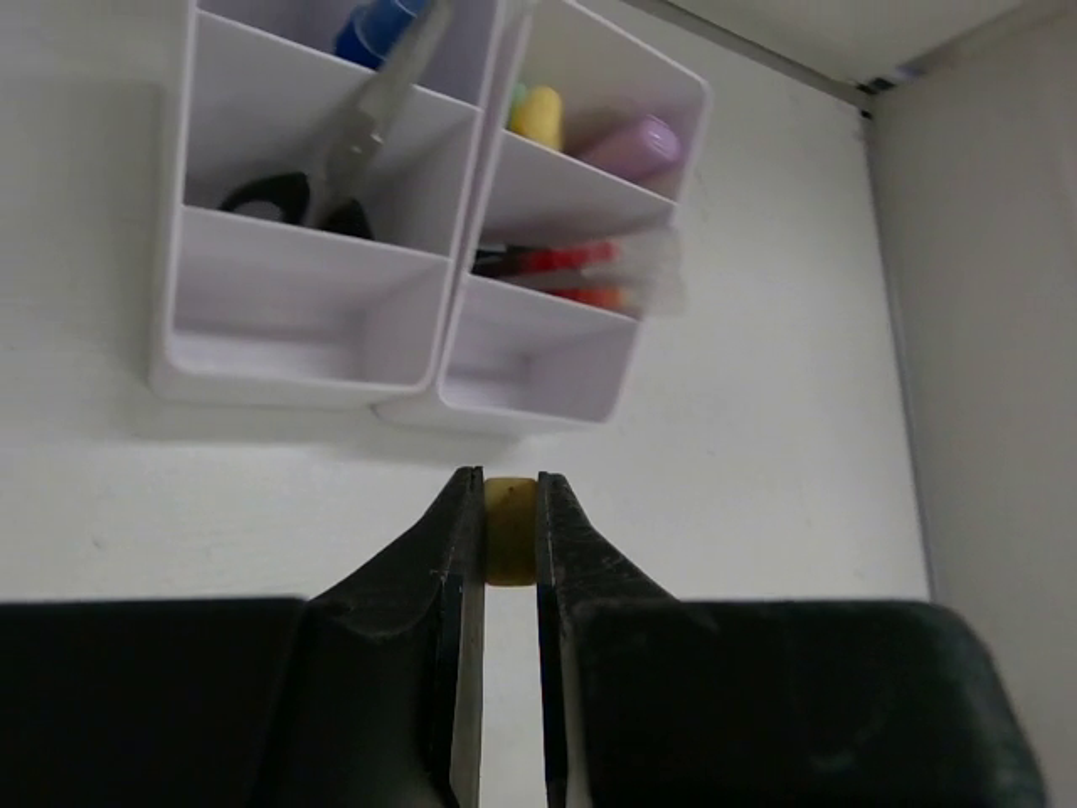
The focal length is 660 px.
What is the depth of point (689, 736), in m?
0.030
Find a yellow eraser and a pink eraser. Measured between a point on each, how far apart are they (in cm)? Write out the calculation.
Yellow eraser: pixel (510, 495), depth ~ 12.6 cm
Pink eraser: pixel (641, 150), depth ~ 28.5 cm
Offset across the image ~ 13.9 cm
Depth offset = 28.5 - 12.6 = 15.9 cm
Straight-line distance = sqrt(offset across the image**2 + depth offset**2) = sqrt(13.9**2 + 15.9**2) = 21.1 cm
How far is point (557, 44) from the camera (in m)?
0.257
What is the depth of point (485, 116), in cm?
24.2
